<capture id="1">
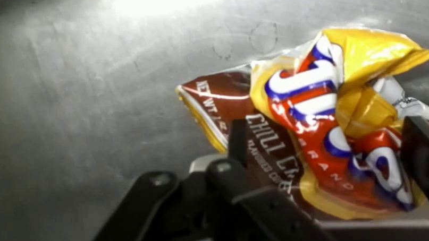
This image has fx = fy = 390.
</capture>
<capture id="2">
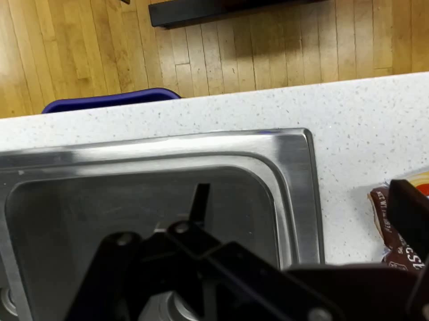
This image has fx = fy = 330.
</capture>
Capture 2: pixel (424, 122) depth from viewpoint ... 30.1 centimeters
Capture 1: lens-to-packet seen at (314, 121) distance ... 14.4 centimeters
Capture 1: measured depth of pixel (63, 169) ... 25.9 centimeters
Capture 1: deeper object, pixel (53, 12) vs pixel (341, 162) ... pixel (53, 12)
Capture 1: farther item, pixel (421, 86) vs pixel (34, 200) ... pixel (34, 200)
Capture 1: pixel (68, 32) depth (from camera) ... 23.9 centimeters
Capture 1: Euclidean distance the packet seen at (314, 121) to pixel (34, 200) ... 18.4 centimeters
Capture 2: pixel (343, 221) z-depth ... 34.2 centimeters
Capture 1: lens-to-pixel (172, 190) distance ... 11.3 centimeters
